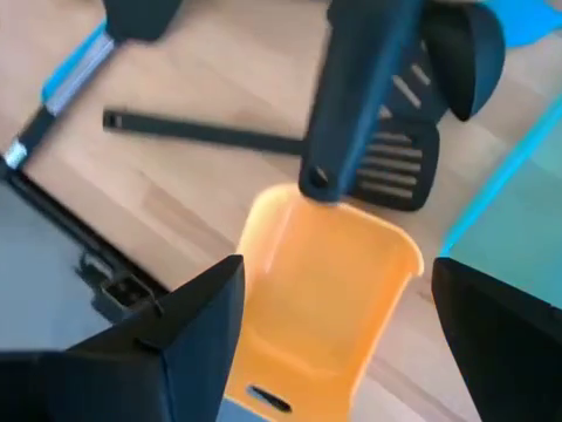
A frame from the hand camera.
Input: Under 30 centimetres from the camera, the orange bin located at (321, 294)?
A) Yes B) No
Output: B
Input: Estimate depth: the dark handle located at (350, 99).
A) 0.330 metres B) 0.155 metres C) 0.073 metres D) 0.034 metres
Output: B
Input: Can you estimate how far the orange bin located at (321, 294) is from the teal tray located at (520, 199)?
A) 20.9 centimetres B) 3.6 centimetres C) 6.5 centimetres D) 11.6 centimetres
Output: A
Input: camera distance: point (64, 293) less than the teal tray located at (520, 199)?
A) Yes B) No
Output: B
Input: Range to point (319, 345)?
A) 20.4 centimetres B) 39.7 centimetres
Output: B
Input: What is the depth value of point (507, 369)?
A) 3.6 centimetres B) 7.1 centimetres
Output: B
